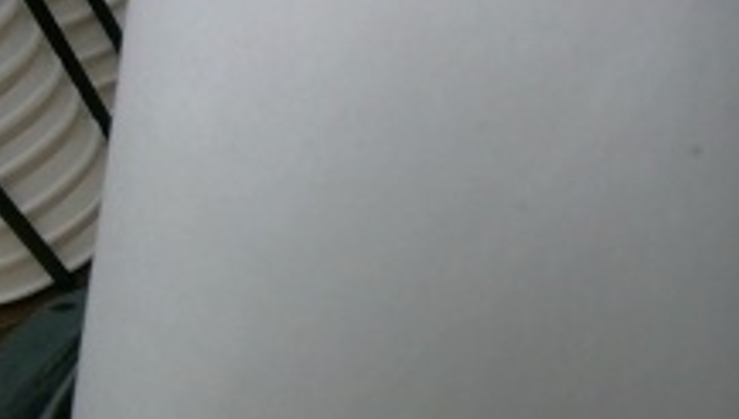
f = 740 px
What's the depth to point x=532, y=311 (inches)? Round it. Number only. 2
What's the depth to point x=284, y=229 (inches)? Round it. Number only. 2
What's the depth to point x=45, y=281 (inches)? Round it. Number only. 11
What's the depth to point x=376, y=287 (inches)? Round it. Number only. 2
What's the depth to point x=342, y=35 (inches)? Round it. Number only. 2
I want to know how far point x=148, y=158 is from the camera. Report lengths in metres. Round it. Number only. 0.06
